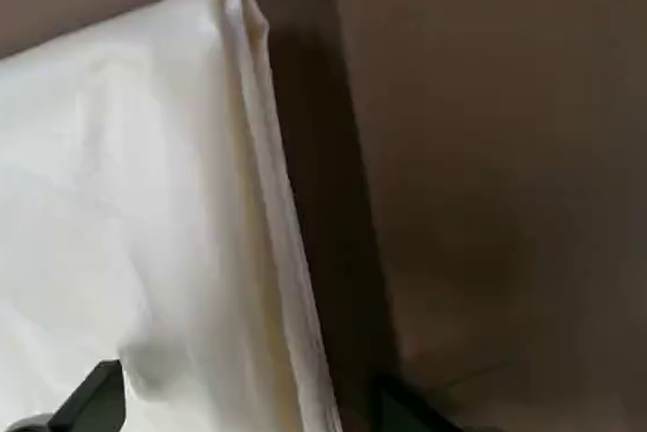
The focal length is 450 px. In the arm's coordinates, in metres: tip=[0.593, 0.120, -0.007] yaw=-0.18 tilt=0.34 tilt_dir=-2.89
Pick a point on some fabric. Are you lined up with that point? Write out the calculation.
Fabric: pixel (103, 213)
Where the gripper would land: (255, 363)
Offset right in the image ≈ -0.039 m
Offset up in the image ≈ 0.057 m
Image right, in the arm's axes = (cos(yaw), sin(yaw)) = (cos(-0.18), sin(-0.18)) = (0.984, -0.179)
Image up, in the arm's axes = (-sin(yaw), cos(yaw)) = (0.179, 0.984)
Move = offset right × image right + offset up × image up = -0.039 × (0.984, -0.179) + 0.057 × (0.179, 0.984) = (-0.028, 0.063) m
New position = tip + move = (0.593, 0.120) + (-0.028, 0.063) = (0.565, 0.183) m
Distance to move = √((-0.028)² + 0.063²) = 0.069 m
Lined up (within 0.02 m)? 0.069 ≥ 0.02, so no
